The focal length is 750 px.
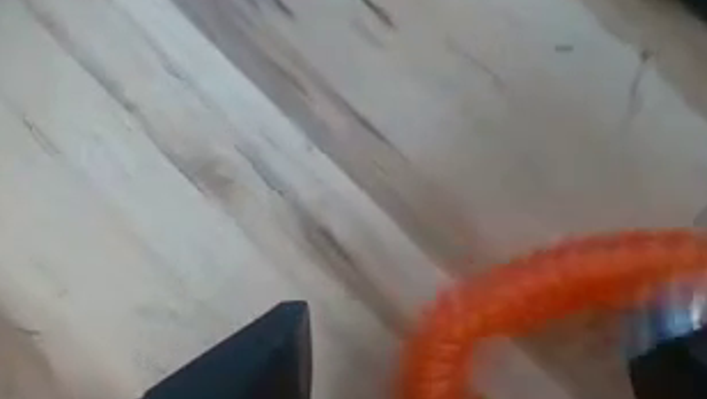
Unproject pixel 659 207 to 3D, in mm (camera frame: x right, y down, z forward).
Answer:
(46, 1, 107)

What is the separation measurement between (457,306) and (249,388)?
43mm

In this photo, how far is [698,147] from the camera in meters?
0.106

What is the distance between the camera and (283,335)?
90 mm

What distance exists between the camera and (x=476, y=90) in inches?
4.43

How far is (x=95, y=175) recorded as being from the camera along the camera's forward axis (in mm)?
125

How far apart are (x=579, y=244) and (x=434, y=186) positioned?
2.3 centimetres

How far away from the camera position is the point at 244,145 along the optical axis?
120mm

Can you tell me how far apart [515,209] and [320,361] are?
39 millimetres

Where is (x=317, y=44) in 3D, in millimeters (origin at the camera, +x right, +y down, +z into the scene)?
(-5, -24, 117)

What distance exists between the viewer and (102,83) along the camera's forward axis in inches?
4.91

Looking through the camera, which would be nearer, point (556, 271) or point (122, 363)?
point (556, 271)

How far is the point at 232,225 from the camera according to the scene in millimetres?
121

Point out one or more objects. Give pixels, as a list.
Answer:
- orange coil band [584,388]

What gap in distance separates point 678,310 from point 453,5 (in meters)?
0.055

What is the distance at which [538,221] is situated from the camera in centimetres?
11.1
